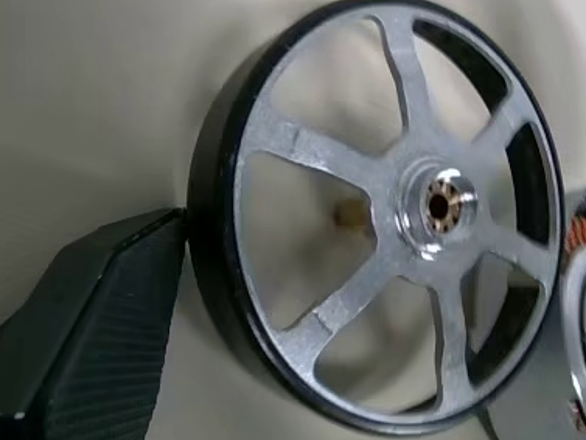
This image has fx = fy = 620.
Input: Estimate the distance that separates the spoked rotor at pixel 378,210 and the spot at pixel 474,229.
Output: Somewhere around 2.1 cm.
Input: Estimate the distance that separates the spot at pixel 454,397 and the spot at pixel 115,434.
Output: Somewhere around 5.6 cm.
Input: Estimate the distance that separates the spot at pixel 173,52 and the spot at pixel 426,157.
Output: Somewhere around 5.0 cm.
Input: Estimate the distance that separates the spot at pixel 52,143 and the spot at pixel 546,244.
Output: Somewhere around 9.1 cm.
